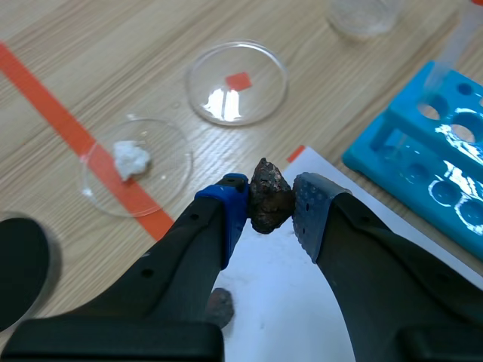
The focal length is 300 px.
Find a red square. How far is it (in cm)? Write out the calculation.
Location: (238, 82)
Edge pixels: (227, 85), (249, 78)
Apparent span = √((249 - 227)² + (85 - 78)²) = 23 px
Physical span ≈ 2.2 cm
Distance from the camera = focal length · physical span / apparent span = 300 · 2.2 / 23 = 28.7 cm
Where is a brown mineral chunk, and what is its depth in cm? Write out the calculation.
Location: (268, 192)
Edge pixels: (249, 195), (294, 198)
Apparent span = √((294 - 249)² + (198 - 195)²) = 45 px
Physical span ≈ 2.1 cm
Distance from the camera = focal length · physical span / apparent span = 300 · 2.1 / 45 = 14.0 cm
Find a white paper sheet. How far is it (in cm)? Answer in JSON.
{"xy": [290, 302], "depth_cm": 19.8}
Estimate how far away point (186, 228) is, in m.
0.092
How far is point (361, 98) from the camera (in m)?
0.257
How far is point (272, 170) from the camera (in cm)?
13.2
